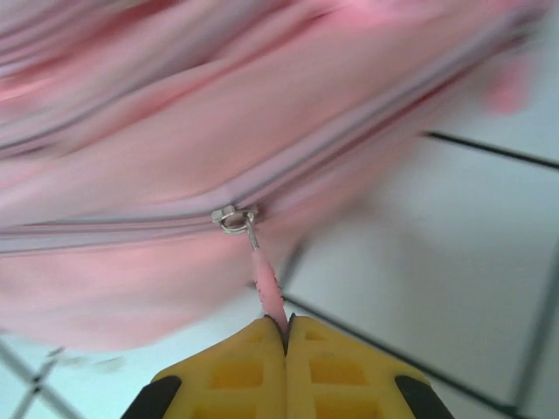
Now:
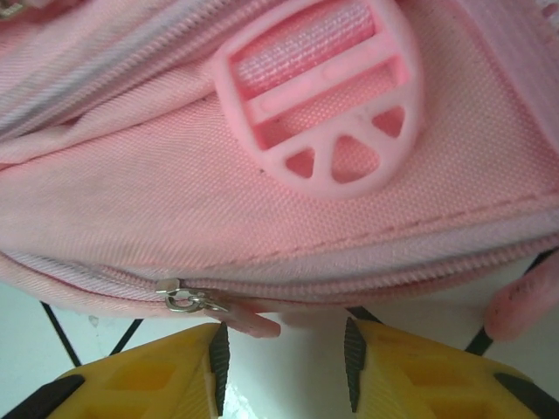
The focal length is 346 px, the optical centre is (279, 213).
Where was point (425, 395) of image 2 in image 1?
on the gripper
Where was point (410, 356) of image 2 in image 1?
on the gripper
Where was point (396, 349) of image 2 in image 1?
on the gripper
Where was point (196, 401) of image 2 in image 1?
on the gripper
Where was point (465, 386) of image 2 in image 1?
on the gripper
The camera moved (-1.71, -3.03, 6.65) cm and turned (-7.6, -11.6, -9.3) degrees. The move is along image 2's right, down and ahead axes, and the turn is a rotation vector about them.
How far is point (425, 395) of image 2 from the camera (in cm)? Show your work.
Match in image 1: it moves with the camera, so can't triangulate
Depth ≈ 5.7 cm
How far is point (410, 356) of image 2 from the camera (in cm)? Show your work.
Match in image 1: it moves with the camera, so can't triangulate
Depth ≈ 6.9 cm
